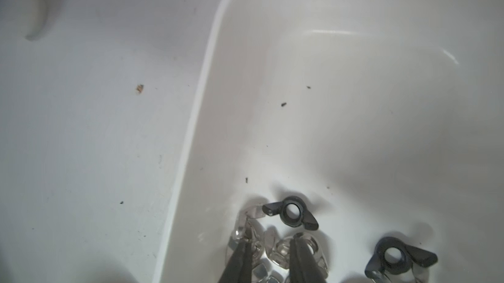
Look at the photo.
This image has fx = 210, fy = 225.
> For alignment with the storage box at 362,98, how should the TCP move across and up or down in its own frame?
The alignment correction needed for the storage box at 362,98 in the gripper's frame is 0.072 metres right and 0.042 metres up.
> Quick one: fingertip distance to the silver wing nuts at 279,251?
The separation between the fingertips and the silver wing nuts at 279,251 measures 0.068 metres.
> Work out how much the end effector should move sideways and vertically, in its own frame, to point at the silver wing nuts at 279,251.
To center the silver wing nuts at 279,251 on the tool axis, the gripper moves 0.018 metres right and 0.056 metres down.
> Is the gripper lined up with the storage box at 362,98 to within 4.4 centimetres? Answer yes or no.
no
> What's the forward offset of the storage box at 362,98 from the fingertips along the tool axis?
The forward offset of the storage box at 362,98 from the gripper's fingertips along the approach axis is 0.072 metres.
